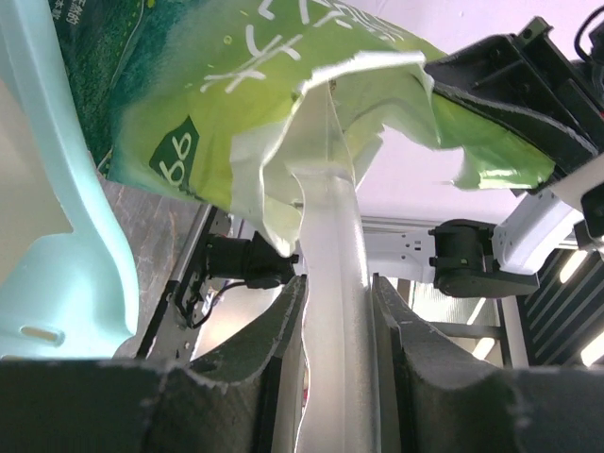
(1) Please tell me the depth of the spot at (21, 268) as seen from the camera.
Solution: It's roughly 8.0 in from the lens.
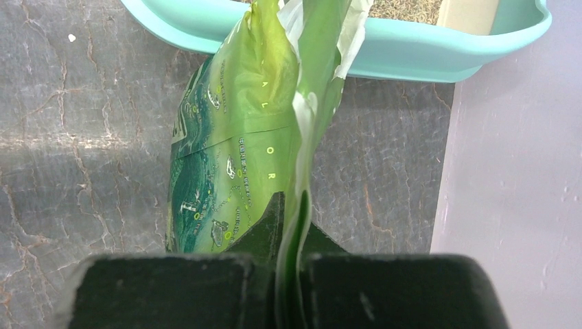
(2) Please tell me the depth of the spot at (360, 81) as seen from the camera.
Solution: It's roughly 17.3 in from the lens.
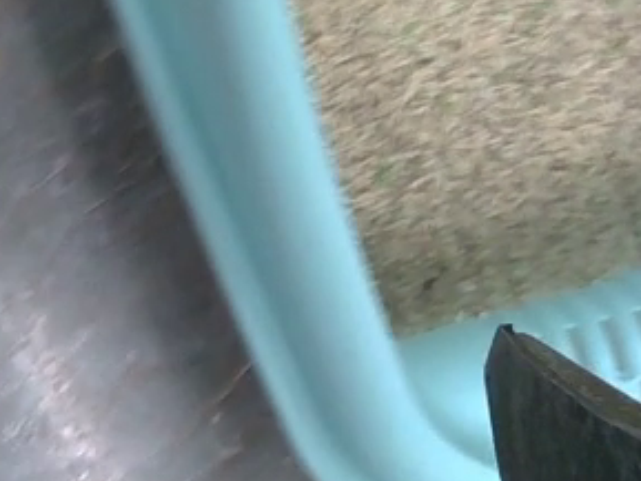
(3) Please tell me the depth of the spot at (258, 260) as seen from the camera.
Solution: It's roughly 12.4 in from the lens.
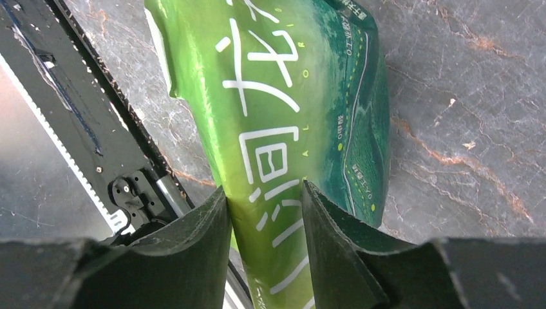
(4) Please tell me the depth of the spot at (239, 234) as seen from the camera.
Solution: It's roughly 4.9 in from the lens.
